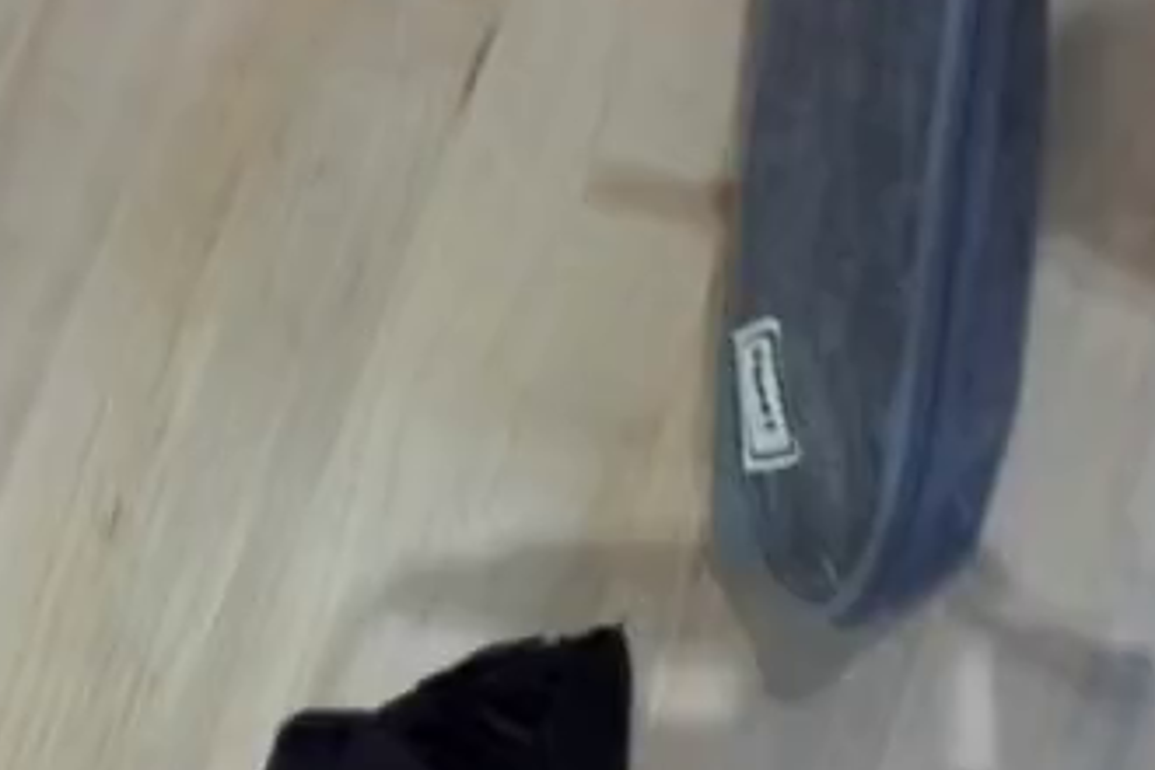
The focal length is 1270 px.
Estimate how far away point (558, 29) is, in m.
0.39
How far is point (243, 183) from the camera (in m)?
0.39
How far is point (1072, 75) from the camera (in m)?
0.38
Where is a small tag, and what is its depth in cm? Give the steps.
Pixel: (764, 425)
Endpoints: (759, 320), (772, 470)
Apparent span = sqrt((772 - 759)^2 + (470 - 320)^2) = 151 px
Actual span: about 4.0 cm
Distance from the camera = focal length * actual span / apparent span = 1270 * 4.0 / 151 = 33.6 cm
